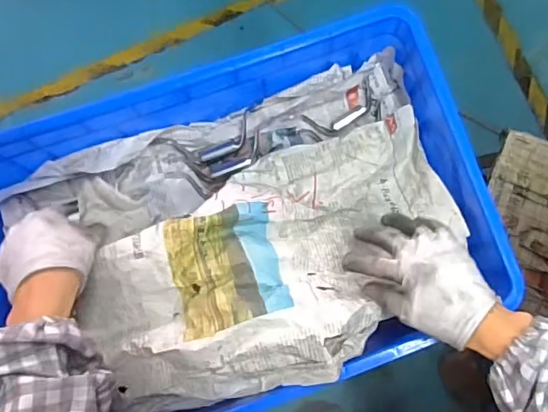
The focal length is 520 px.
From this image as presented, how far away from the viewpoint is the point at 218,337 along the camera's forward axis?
1.603ft

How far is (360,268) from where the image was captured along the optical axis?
19.80 inches

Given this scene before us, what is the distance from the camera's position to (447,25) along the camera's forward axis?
1256 mm

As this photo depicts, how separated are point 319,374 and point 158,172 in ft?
1.036

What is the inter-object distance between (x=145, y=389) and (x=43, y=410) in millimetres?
147

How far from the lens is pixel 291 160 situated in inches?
24.37

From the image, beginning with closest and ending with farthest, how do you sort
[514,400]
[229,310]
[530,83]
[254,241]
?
[514,400], [229,310], [254,241], [530,83]

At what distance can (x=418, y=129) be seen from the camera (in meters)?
0.619

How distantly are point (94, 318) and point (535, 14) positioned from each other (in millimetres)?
1296

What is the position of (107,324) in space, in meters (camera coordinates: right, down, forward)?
(-0.166, 0.121, 0.536)

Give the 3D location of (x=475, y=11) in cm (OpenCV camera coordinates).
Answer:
(50.1, -47.9, 127.2)

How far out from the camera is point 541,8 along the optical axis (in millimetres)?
1311

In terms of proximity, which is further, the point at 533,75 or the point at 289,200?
the point at 533,75

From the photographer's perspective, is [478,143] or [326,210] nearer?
[326,210]

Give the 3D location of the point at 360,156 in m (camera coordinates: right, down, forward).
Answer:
(0.099, -0.056, 0.587)

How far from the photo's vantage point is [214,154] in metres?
0.647

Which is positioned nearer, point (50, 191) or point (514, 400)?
point (514, 400)

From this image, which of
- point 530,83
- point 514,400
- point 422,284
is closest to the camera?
point 514,400

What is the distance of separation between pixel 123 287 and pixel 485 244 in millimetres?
378

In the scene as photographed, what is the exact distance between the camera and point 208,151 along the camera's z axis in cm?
64.8

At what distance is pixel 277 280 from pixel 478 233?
0.227m

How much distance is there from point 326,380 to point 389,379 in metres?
0.751

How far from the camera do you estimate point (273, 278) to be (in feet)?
1.707
